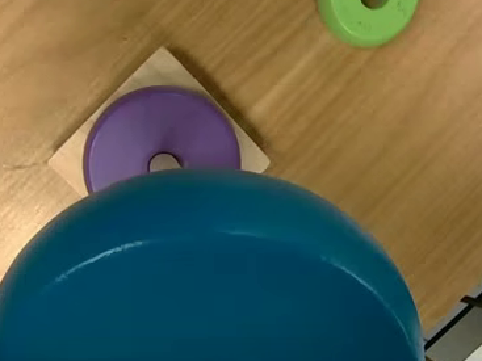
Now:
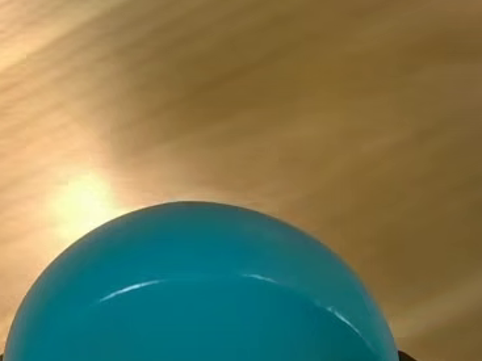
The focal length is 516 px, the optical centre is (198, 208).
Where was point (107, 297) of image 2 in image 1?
moved
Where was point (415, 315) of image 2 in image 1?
hidden
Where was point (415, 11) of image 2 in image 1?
out of view
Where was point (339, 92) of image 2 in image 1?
out of view
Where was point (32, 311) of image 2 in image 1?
on the gripper
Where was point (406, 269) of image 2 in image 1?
out of view
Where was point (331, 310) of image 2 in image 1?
moved
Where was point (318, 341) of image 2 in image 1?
moved
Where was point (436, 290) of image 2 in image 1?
hidden
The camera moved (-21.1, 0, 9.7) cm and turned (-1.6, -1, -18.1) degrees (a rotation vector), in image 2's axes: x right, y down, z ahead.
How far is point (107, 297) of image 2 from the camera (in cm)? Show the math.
Match in image 1: it moved, so can't triangulate
Depth by eye ≈ 7.0 cm
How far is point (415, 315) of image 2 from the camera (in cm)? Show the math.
Match in image 1: hidden, so can't triangulate
Depth by eye ≈ 21.0 cm
